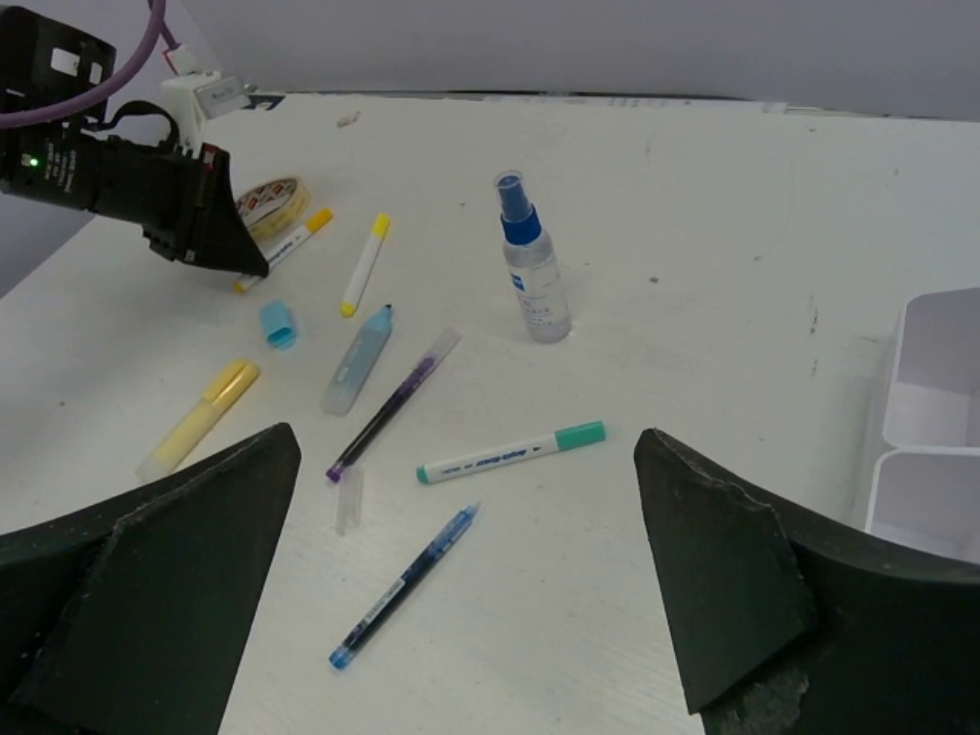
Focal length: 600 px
**Do we move right or left to line up with the yellow-capped marker at (x=352, y=297)?
1: right 2: left**
2: left

**Which is closest to the gripper fingers — the white organizer box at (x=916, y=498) or the yellow highlighter at (x=225, y=389)?
1: the yellow highlighter 2: the white organizer box**
2: the white organizer box

**How far past the fingertips, in the pointing direction, is the yellow-capped marker at (x=352, y=297)?
1: 461 mm 2: 295 mm 3: 720 mm**
2: 295 mm

**Does the blue pen at (x=426, y=559) lie on the left-hand or right-hand side of the gripper?
1: right 2: left**
2: left

**what's the forward distance to the blue pen at (x=426, y=559) from the fingertips along the gripper's axis
1: 57 mm 2: 86 mm 3: 24 mm 4: 37 mm**
1: 57 mm

